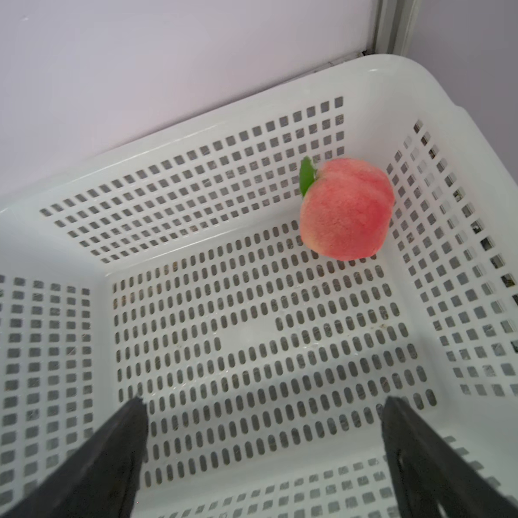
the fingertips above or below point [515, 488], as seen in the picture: above
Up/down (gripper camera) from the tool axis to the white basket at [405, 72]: up
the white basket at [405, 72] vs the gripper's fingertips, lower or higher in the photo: higher
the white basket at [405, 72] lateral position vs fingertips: 90 millimeters to the right
